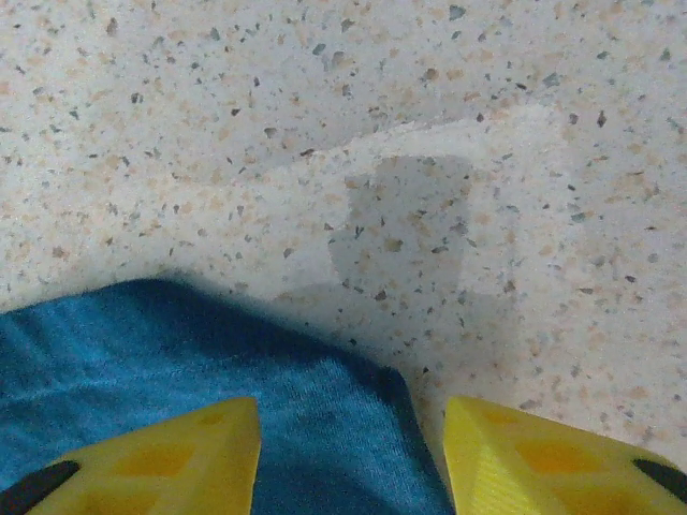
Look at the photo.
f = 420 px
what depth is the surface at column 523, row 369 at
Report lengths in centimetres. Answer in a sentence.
The camera sees the surface at column 523, row 369 at a depth of 10.3 centimetres.
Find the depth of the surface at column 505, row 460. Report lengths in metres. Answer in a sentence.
From the lens, the surface at column 505, row 460 is about 0.063 metres away.
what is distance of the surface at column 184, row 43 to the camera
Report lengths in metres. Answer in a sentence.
The camera sees the surface at column 184, row 43 at a depth of 0.103 metres.
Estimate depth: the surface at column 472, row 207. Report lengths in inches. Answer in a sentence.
Looking through the camera, the surface at column 472, row 207 is about 3.9 inches away.
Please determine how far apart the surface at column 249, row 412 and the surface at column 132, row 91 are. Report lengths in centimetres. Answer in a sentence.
The surface at column 132, row 91 lies at a distance from the surface at column 249, row 412 of about 8.4 centimetres.
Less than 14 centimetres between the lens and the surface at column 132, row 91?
yes
